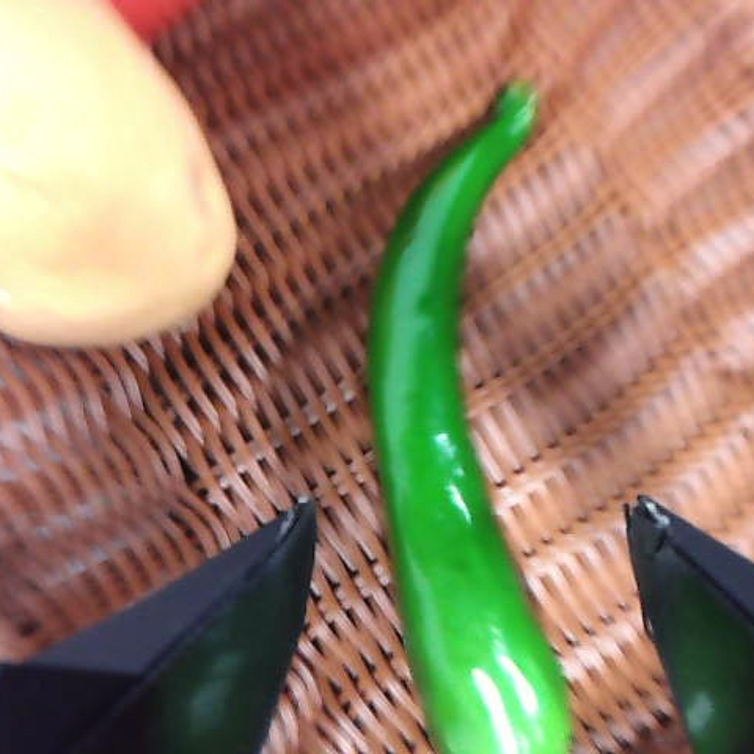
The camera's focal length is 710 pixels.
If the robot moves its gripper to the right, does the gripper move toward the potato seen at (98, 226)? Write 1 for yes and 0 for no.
0
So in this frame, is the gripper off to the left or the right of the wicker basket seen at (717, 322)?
Left.
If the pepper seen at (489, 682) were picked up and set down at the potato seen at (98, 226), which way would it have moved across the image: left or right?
Left.
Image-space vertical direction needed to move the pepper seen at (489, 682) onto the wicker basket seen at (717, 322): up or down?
Up.
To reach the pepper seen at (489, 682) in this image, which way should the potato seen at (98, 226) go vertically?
Down.
